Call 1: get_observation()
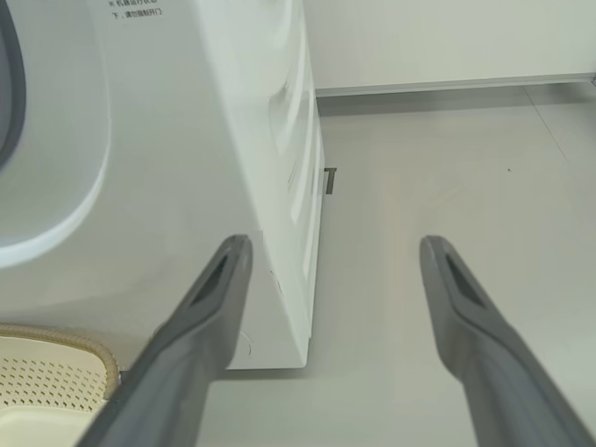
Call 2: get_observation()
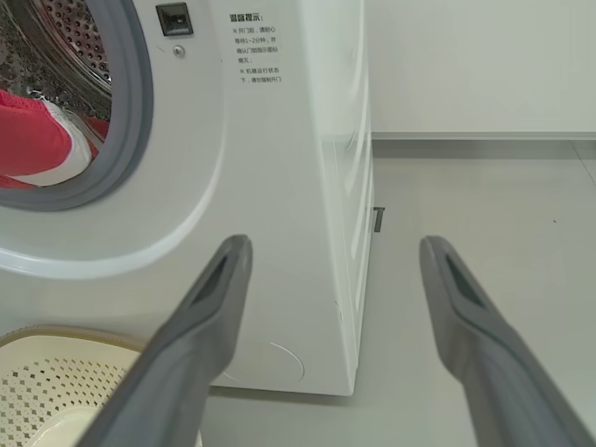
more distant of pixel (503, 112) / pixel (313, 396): pixel (503, 112)
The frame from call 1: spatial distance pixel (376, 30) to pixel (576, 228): 52.3 centimetres
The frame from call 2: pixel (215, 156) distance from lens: 37.1 centimetres
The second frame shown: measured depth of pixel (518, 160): 99.7 centimetres
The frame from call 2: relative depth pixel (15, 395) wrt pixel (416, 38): -31.8 centimetres
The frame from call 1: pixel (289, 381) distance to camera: 53.3 centimetres
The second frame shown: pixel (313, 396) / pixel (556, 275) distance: 44.9 centimetres
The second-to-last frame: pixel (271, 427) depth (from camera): 49.3 centimetres
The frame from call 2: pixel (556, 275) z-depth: 68.4 centimetres
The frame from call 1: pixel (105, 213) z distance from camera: 35.9 centimetres
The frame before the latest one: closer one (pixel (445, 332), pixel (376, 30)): pixel (445, 332)
